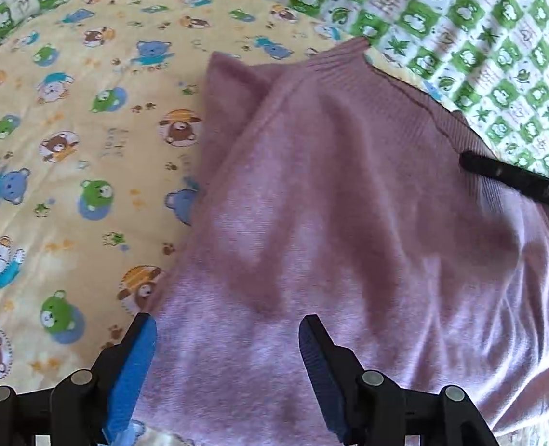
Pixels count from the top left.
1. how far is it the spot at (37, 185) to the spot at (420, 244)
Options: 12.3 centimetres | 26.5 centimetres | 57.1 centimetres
26.5 centimetres
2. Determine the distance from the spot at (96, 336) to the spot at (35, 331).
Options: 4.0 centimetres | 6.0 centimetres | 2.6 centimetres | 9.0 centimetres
4.0 centimetres
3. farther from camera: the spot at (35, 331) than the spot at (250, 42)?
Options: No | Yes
No
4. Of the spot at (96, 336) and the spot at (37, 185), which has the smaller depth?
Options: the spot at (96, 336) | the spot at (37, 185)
the spot at (96, 336)
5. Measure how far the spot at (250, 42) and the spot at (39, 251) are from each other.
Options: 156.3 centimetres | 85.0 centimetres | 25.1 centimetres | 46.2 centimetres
25.1 centimetres
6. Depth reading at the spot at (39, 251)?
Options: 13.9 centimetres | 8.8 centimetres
13.9 centimetres
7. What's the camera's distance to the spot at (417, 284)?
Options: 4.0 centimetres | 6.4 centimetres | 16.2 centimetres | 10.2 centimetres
16.2 centimetres
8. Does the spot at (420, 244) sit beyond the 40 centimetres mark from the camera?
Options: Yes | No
No
